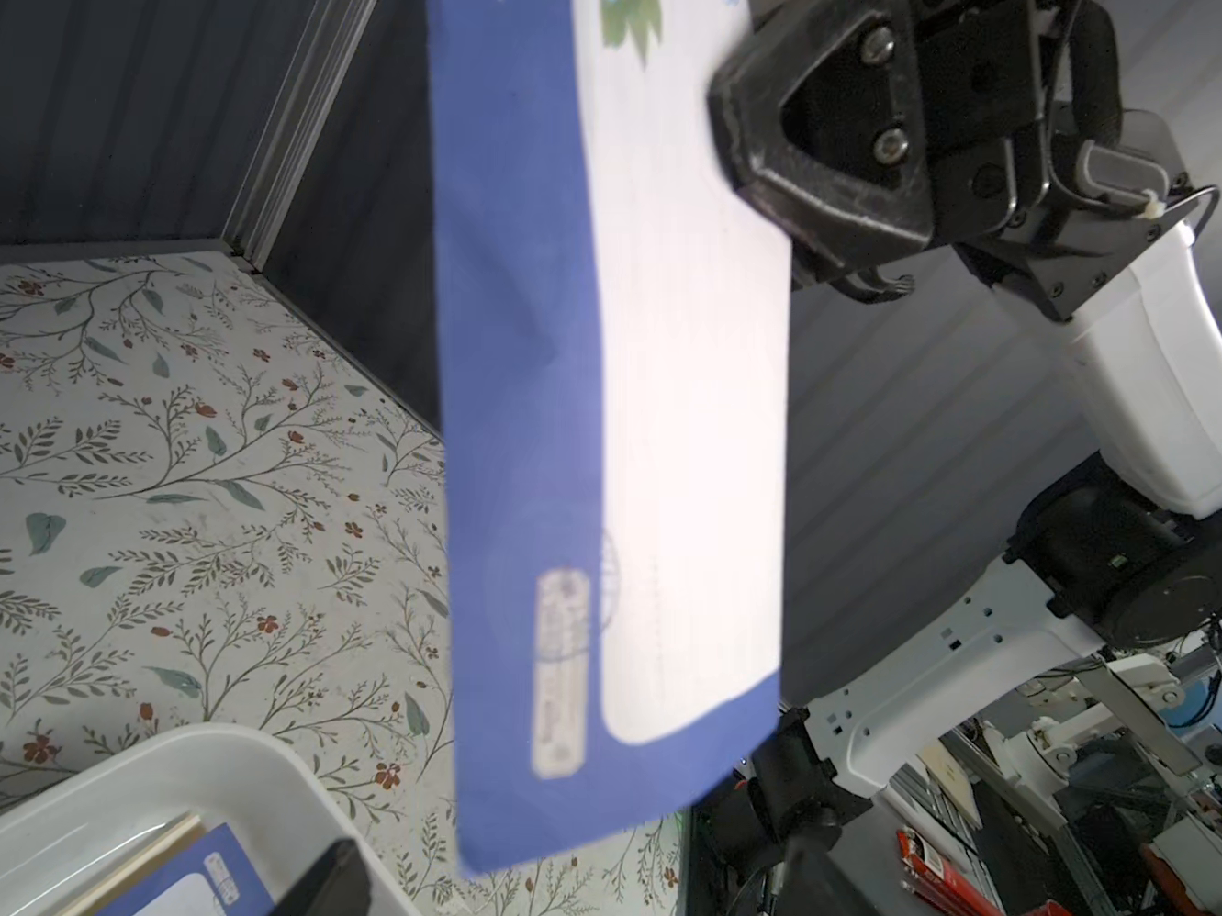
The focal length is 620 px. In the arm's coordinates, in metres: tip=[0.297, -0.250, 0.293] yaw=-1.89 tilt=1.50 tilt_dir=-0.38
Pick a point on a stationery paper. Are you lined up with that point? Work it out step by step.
Stationery paper: pixel (611, 269)
Where the gripper would land if lowered straight down: (570, 868)
Gap right in the image ~ -0.041 m (as if seen from straight overhead; perspective puts the point's pixel right of the landing spot)
Gap up in the image ~ 0.034 m
Image right, in the arm's axes = (cos(yaw), sin(yaw)) = (cos(-1.89), sin(-1.89)) = (-0.314, -0.949)
Image up, in the arm's axes = (-sin(yaw), cos(yaw)) = (0.949, -0.314)
Move = gap right * image right + gap up * image up = -0.041 * (-0.314, -0.949) + 0.034 * (0.949, -0.314) = (0.045, 0.028) m
Target = tip + move = (0.297, -0.250) + (0.045, 0.028) = (0.342, -0.222) m
Length of the move = sqrt(0.045**2 + 0.028**2) = 0.053 m
Lined up (within 0.02 m)? 0.053 >= 0.02, so no
